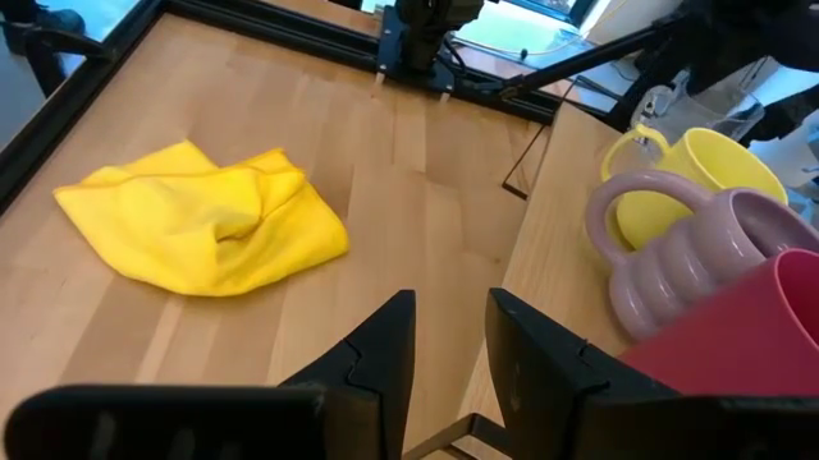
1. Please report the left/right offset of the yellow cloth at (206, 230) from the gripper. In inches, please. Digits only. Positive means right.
-7.1
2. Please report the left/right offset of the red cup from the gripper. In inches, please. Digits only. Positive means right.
5.1
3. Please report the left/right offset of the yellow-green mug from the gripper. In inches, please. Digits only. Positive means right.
9.6
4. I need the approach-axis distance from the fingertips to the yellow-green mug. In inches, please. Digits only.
9.4
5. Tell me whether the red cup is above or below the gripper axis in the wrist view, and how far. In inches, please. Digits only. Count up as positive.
-2.1
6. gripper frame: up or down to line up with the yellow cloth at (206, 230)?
down
